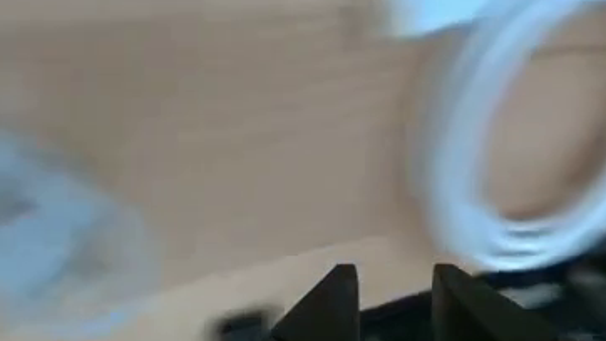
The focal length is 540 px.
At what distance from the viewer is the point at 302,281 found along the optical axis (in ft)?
0.747

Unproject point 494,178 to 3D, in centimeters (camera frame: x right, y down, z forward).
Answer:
(8.6, 0.3, 23.8)

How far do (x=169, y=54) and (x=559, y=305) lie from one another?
0.226 metres

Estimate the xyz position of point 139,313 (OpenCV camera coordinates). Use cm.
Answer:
(-6.0, 5.3, 20.4)

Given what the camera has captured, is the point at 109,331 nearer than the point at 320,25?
No

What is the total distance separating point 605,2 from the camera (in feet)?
0.676

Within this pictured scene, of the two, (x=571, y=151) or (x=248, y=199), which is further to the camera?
(x=571, y=151)

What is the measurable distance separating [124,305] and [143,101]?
0.080 metres

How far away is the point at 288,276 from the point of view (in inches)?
8.77

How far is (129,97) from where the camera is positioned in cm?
15.9

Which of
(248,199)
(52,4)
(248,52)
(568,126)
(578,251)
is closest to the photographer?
(52,4)

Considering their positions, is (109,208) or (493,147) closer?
(109,208)

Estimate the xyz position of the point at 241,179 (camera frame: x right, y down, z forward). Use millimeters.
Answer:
(-21, 3, 188)

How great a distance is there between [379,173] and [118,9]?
0.361ft

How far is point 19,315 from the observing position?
0.185m

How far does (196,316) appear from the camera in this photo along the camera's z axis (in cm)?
21.5

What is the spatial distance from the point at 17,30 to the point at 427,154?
0.139 metres

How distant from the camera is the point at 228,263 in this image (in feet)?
0.678

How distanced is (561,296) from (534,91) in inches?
4.60

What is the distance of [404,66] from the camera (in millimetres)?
188

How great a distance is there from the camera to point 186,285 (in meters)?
0.205

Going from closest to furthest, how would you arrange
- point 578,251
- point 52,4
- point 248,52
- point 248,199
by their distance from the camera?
point 52,4 → point 248,52 → point 248,199 → point 578,251

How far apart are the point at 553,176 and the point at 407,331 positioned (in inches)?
4.07
